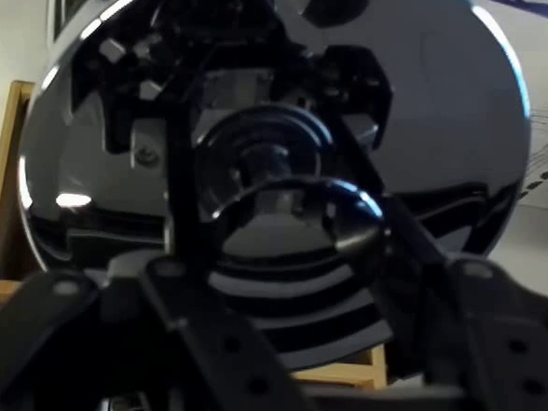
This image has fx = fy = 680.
Estimate depth: the point at (115, 179). Tell me briefly. Roughly 7.0 inches from the viewpoint.
What depth would a depth sensor at the camera report for the point at (486, 122)? Tell me briefly. 7.5 inches from the camera.
How far away from the viewer does the point at (45, 180) sit? Answer in a sentence. The point at (45, 180) sits about 6.9 inches away.
Estimate the distance from the camera to the point at (520, 117). Tell me briefly. 7.5 inches.
